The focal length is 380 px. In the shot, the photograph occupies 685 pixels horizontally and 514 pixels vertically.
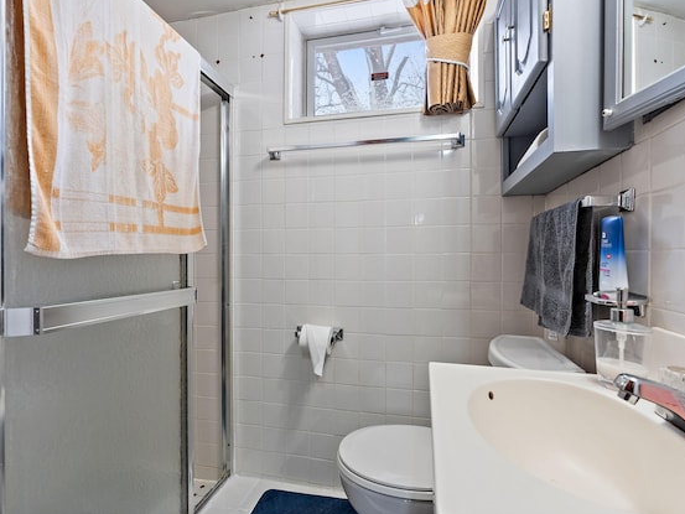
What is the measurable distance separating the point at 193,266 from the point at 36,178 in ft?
2.28

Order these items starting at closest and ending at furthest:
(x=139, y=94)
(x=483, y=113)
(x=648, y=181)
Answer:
1. (x=648, y=181)
2. (x=139, y=94)
3. (x=483, y=113)

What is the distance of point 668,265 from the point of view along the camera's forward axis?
733 mm

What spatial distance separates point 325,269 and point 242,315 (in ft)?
1.47

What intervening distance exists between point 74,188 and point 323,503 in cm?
146

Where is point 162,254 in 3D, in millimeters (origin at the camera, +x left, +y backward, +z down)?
(627, -1308, -8)

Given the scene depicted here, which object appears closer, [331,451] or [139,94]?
[139,94]

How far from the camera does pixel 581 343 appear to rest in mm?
1167

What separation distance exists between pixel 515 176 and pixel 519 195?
0.88 ft

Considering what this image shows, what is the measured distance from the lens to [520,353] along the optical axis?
4.22 feet

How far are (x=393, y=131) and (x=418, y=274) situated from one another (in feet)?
2.00

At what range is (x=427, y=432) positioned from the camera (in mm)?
1417

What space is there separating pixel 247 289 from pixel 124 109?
2.95 feet

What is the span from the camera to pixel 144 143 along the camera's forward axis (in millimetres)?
1108

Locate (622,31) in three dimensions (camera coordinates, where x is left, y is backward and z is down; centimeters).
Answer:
(-58, -79, -47)

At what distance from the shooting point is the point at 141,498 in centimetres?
121

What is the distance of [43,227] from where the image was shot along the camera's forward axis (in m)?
0.81

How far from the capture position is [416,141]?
5.07ft

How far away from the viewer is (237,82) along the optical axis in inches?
68.5

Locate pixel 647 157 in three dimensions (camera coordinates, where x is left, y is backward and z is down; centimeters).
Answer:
(-64, -80, -21)

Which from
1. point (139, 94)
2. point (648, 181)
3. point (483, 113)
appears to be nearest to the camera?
point (648, 181)

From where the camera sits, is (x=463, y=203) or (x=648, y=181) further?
(x=463, y=203)

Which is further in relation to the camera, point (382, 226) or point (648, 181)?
point (382, 226)
